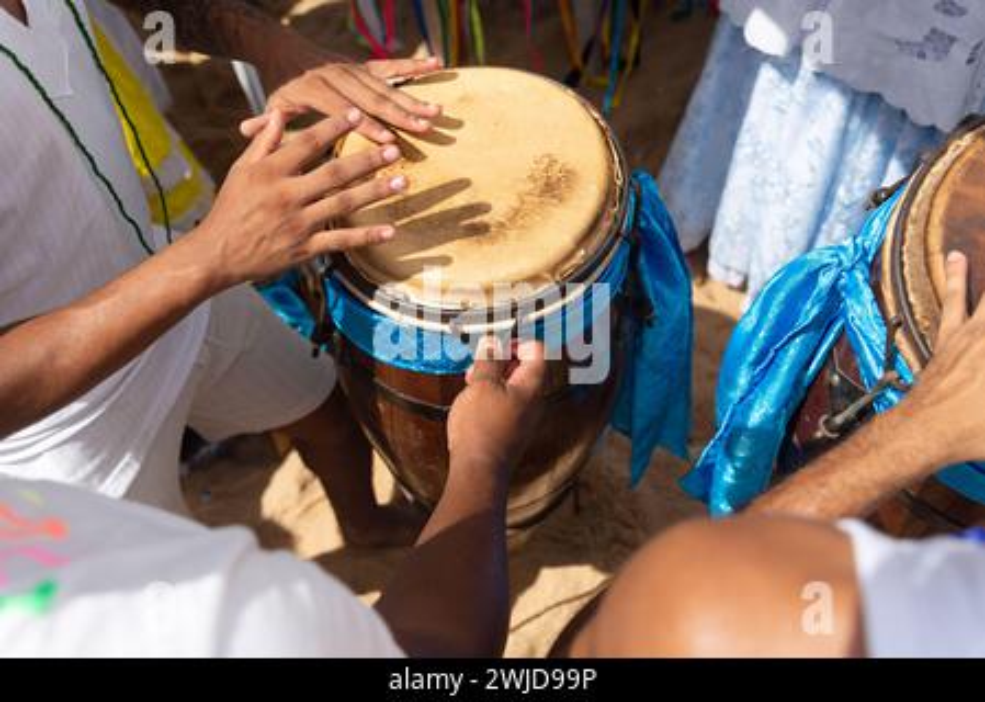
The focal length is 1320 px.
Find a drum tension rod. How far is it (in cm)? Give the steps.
Pixel: (874, 393)
Opposite edges: (832, 439), (902, 323)
Apparent size = sqrt((902 - 832)**2 + (439 - 323)**2) = 135 px
Real size ~ 13.2 cm
Depth = focal length * real size / apparent size = 1320 * 13.2 / 135 = 129.1 cm
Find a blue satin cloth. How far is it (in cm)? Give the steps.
Pixel: (639, 334)
Opposite edges: (266, 299), (692, 334)
Apparent size = sqrt((692 - 266)**2 + (334 - 299)**2) = 427 px
Real size ~ 48.4 cm
Depth = focal length * real size / apparent size = 1320 * 48.4 / 427 = 149.6 cm
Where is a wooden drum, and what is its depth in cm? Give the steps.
Pixel: (485, 275)
Opposite edges: (433, 503), (525, 73)
Apparent size = sqrt((525 - 433)**2 + (503 - 73)**2) = 440 px
Real size ~ 43.5 cm
Depth = focal length * real size / apparent size = 1320 * 43.5 / 440 = 130.5 cm
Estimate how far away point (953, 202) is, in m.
1.239
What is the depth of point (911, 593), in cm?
83.3
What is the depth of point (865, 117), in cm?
166.9
